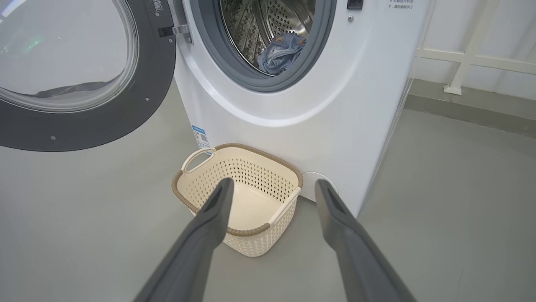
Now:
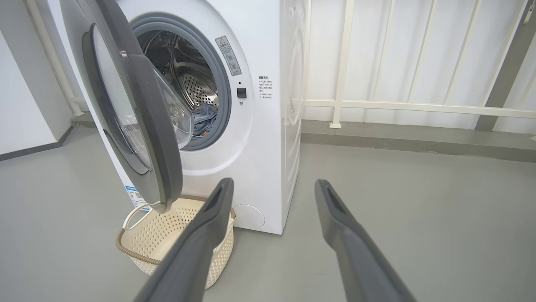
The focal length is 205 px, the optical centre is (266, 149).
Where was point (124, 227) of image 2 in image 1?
[182, 169]
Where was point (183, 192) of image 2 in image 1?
[245, 142]
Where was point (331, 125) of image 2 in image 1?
[446, 88]
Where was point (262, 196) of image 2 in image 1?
[344, 168]
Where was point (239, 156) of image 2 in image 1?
[326, 108]
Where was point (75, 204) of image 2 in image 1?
[149, 136]
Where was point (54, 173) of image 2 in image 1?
hidden
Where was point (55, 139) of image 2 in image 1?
hidden
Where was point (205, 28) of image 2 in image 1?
out of view
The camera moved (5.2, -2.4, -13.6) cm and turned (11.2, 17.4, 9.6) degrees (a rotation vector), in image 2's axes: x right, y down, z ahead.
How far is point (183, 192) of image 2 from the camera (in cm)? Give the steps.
In image 1: (245, 142)
Lens distortion: small
Without the rotation = (245, 142) rotated by (-11.2, -17.4, -9.6) degrees = (180, 193)
Shift in x = 180 - 183 = -3 px, too small to triangulate
Estimated depth ~ 63.6 cm
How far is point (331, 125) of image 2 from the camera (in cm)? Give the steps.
In image 1: (446, 88)
Lens distortion: too large to triangulate
Estimated depth ~ 120.1 cm
